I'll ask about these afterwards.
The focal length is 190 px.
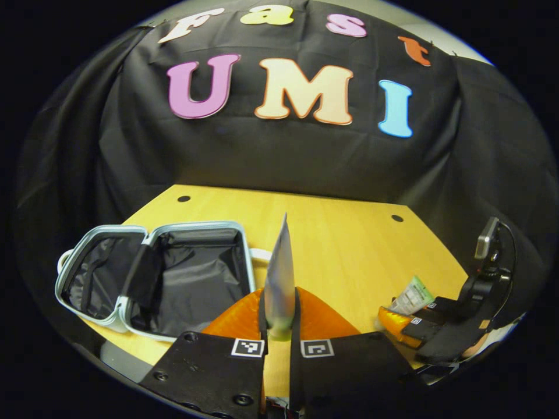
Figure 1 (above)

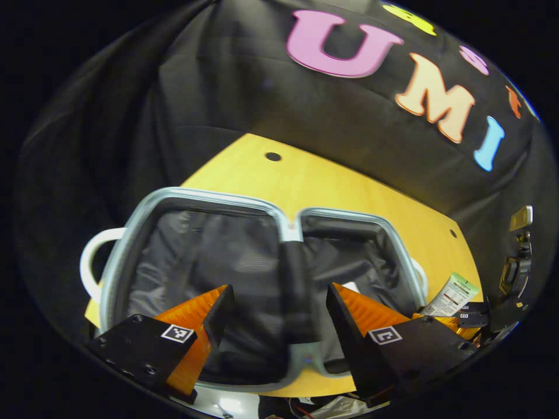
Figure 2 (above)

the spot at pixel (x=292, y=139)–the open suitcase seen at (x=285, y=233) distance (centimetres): 47.3
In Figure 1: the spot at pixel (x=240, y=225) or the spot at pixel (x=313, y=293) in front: spot at pixel (x=313, y=293)
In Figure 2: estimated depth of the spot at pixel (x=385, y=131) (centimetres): 49.0
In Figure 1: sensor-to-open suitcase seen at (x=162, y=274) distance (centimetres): 32.1
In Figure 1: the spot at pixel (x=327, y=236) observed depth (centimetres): 51.8
